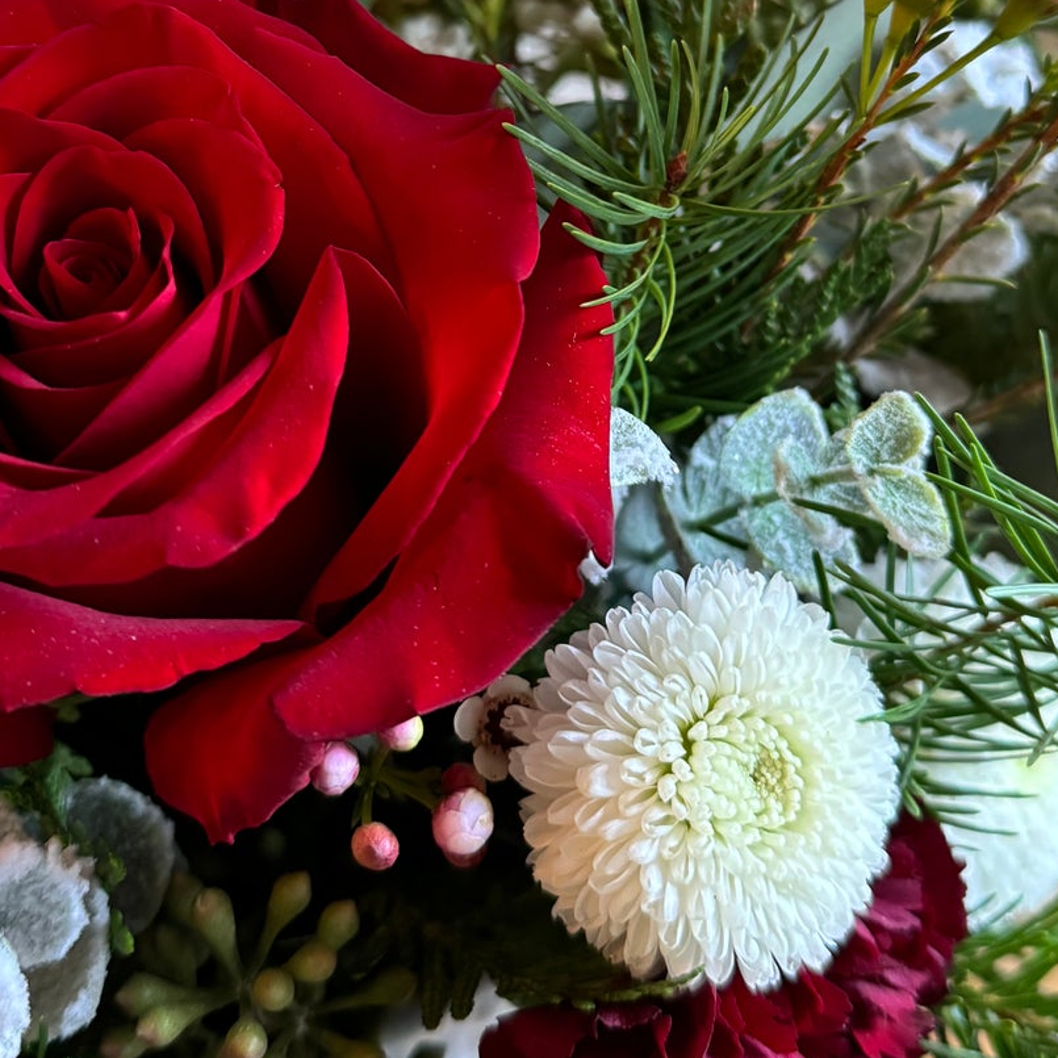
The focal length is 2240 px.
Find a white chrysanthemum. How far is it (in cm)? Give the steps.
Position in the image: (710, 782)
Edges: (695, 569), (726, 979)
Size in the image = sqrt((726 - 695)**2 + (979 - 569)**2) = 411 px
Physical size ~ 4.5 cm
Depth = focal length * physical size / size in the image = 2240 * 4.5 / 411 = 24.5 cm
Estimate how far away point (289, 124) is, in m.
0.241
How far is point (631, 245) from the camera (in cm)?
26.5
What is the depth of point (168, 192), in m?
0.239
